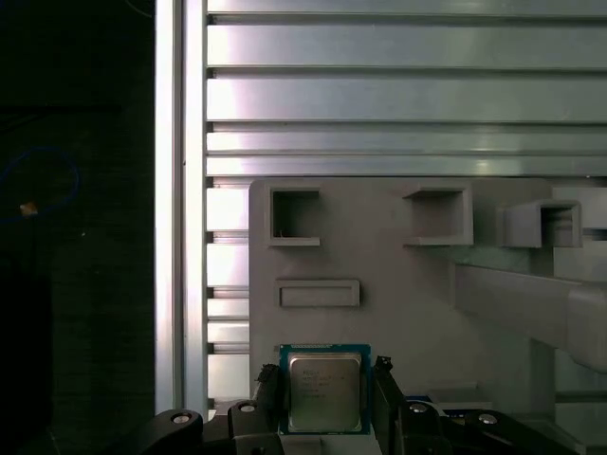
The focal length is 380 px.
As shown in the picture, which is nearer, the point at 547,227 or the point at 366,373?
the point at 366,373

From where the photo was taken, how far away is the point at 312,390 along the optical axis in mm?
145

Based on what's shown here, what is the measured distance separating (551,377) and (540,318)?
0.137m

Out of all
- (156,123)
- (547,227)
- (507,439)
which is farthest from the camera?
(156,123)

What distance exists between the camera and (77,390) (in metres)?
1.118

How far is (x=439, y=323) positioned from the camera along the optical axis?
26.6 cm

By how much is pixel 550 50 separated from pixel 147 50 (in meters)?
1.159

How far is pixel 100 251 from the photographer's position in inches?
44.32

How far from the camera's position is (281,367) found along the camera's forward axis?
0.489 feet

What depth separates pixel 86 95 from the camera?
44.66 inches

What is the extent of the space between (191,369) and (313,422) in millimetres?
154

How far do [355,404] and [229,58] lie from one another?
0.244 m

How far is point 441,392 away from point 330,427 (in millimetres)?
149

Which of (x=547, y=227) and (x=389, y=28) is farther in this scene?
(x=389, y=28)

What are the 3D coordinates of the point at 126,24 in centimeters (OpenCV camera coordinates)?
(-53.6, -63.7, 113.4)

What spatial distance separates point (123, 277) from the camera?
1125 mm

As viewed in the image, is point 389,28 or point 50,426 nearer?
point 389,28

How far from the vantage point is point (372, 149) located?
27.5cm

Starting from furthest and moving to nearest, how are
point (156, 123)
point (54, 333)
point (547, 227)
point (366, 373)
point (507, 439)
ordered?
point (54, 333) → point (156, 123) → point (547, 227) → point (366, 373) → point (507, 439)

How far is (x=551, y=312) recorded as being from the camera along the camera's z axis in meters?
0.163

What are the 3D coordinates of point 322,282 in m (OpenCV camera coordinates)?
(0.014, 0.033, 0.254)

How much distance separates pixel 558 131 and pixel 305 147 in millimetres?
188

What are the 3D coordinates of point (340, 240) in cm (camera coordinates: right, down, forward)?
(2.7, 0.5, 26.6)
